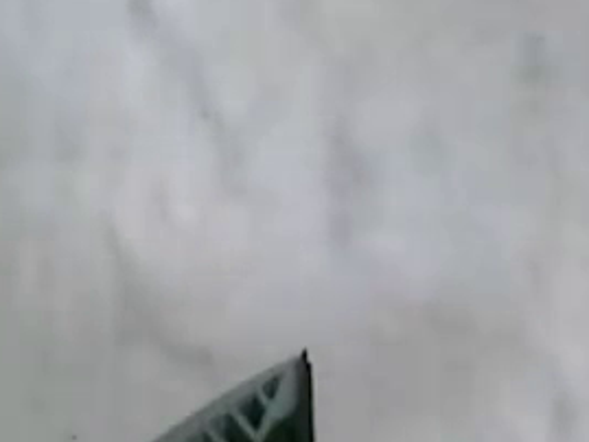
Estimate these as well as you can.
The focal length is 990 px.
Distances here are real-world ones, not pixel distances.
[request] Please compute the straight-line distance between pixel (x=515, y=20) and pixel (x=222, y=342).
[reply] Somewhere around 7.4cm.
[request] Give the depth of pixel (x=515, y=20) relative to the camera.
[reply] Depth: 16.4cm.
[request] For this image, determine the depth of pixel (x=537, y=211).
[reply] Depth: 15.9cm.
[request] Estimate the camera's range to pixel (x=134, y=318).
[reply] 17.5cm.
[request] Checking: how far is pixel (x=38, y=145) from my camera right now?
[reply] About 18.4cm from the camera.
